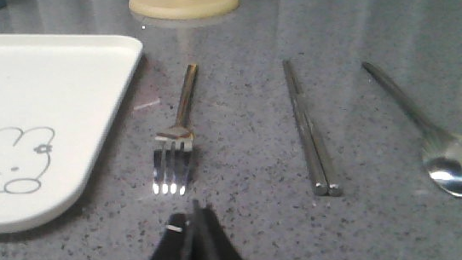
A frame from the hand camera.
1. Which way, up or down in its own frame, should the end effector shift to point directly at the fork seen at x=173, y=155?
In the gripper frame, pointing straight at the fork seen at x=173, y=155 requires the gripper to move down.
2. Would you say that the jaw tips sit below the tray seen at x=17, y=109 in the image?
Yes.
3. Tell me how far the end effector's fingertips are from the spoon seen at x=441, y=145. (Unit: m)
The fingertips are 0.214 m from the spoon seen at x=441, y=145.
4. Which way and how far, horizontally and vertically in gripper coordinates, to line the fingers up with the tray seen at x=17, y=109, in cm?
The in-plane displacement from the gripper axis to the tray seen at x=17, y=109 amounts to 13.3 cm to the left and 2.7 cm down.
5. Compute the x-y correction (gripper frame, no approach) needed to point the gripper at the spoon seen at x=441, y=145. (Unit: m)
To center the spoon seen at x=441, y=145 on the tool axis, the gripper moves 0.154 m to the right and 0.031 m down.
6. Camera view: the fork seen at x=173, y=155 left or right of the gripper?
For the fork seen at x=173, y=155, it's left.
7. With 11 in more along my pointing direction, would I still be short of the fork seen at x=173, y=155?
no
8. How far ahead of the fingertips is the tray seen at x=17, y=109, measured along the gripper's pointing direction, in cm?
20.5 cm forward.
